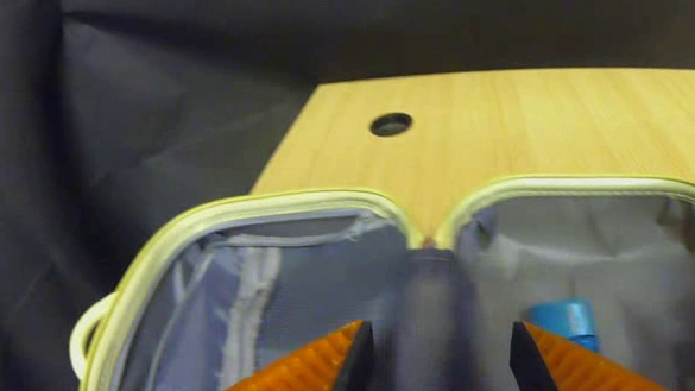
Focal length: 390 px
(1) Compare the depth of the blue bottle at pixel (x=562, y=317) and the suitcase at pixel (x=585, y=185); which is closer to the camera?
Solution: The blue bottle.
(2) Camera-to-spot at (x=176, y=287) range?
Solution: 28.2 centimetres.
(3) Please tell me the depth of the spot at (x=203, y=113) as seen from the camera.
Solution: 63.9 centimetres.
(4) What's the camera depth reading for the spot at (x=536, y=142)?
Solution: 37.4 centimetres.
(5) Please tell me whether the spot at (x=631, y=158) or the spot at (x=640, y=190) is farther from the camera.
Solution: The spot at (x=631, y=158).
(6) I'm wondering how far the blue bottle at pixel (x=562, y=317) is from the suitcase at pixel (x=585, y=185).
Solution: 10.8 centimetres.
(7) If I'm looking through this camera, how far away is the spot at (x=457, y=190)?
Solution: 35.3 centimetres.
(8) What depth would a depth sensor at the camera report for the spot at (x=618, y=144)?
Solution: 33.1 centimetres.
